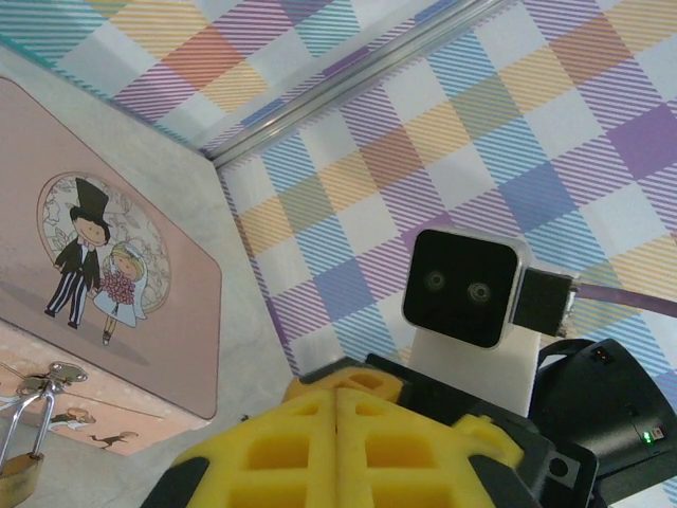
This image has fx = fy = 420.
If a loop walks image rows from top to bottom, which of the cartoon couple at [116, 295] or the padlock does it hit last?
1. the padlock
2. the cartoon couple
1.

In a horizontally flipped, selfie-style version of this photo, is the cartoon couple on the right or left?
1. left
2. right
2.

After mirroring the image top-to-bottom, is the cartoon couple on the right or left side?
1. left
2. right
1.

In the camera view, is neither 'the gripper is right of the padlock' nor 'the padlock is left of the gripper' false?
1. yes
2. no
1.

